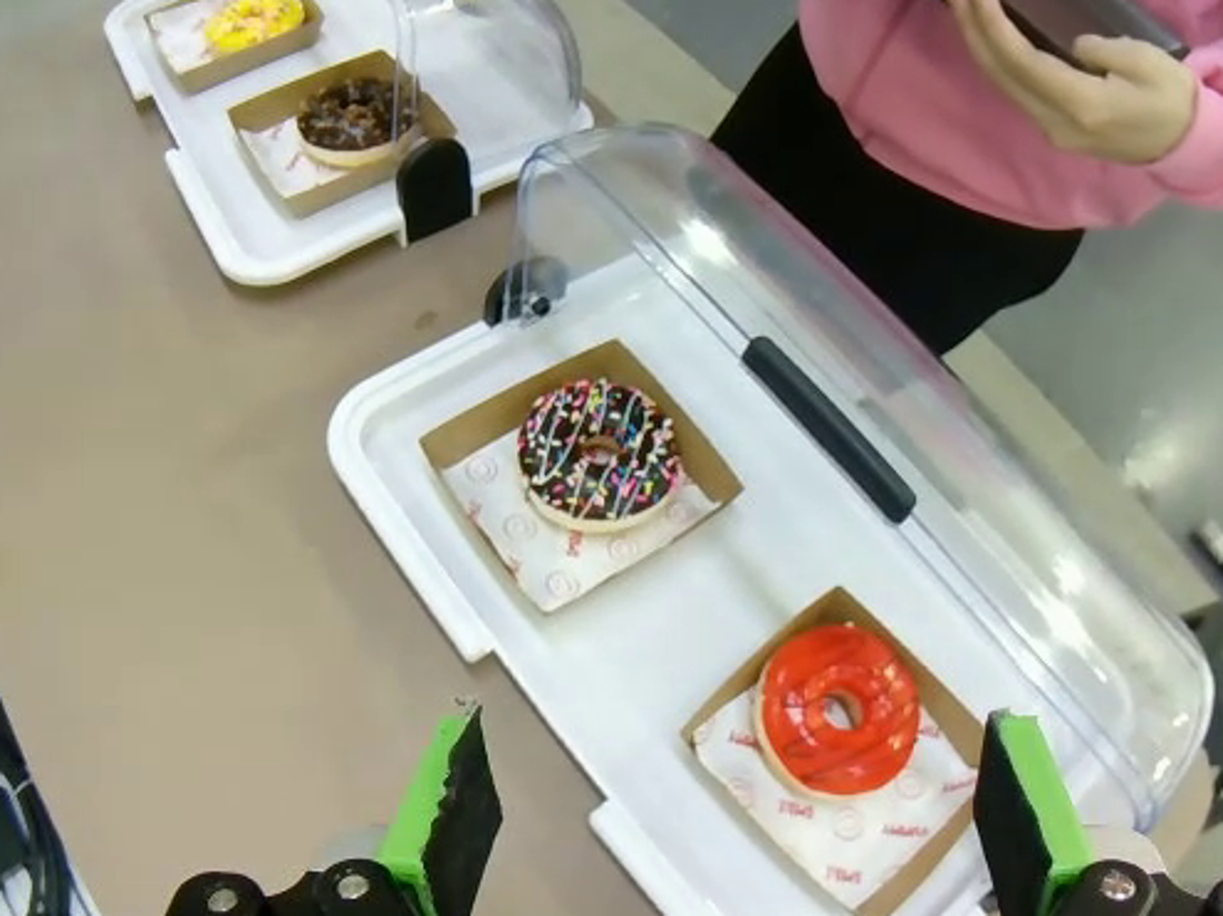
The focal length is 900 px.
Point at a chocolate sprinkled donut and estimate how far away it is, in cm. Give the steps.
Pixel: (597, 444)
Edges: (523, 471), (673, 437)
Size in pixels = sqrt((673 - 523)^2 + (471 - 437)^2) = 154 px
Real size ≈ 8.8 cm
Depth = focal length * real size / size in pixels = 900 * 8.8 / 154 = 51.4 cm
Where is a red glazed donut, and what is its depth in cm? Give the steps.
Pixel: (833, 664)
Edges: (838, 625), (838, 795)
Size in pixels = 795 - 625 = 170 px
Real size ≈ 9.3 cm
Depth = focal length * real size / size in pixels = 900 * 9.3 / 170 = 49.2 cm
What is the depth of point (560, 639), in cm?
47.8
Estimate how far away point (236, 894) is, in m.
0.088
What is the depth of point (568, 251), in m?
0.502
